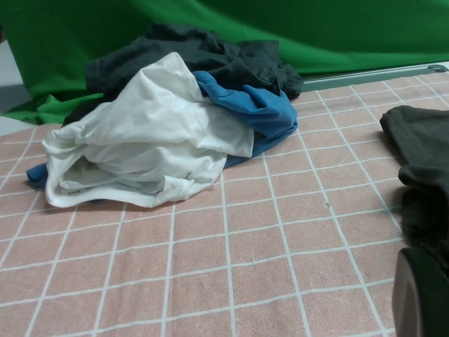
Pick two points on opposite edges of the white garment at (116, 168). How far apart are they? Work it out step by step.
True span ≈ 18.0 cm
Endpoints: (61, 207), (211, 102)
Apparent span = sqrt((211 - 61)^2 + (207 - 102)^2) = 183 px
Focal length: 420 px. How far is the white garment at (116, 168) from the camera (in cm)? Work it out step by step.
Distance from the camera = focal length * true span / apparent span = 420 * 18.0 / 183 = 41.3 cm
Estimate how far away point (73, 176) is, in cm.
43.8
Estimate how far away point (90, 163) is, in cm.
44.6
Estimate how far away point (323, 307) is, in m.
0.294
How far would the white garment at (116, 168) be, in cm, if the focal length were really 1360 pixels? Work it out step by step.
Distance from the camera = focal length * true span / apparent span = 1360 * 18.0 / 183 = 133.8 cm
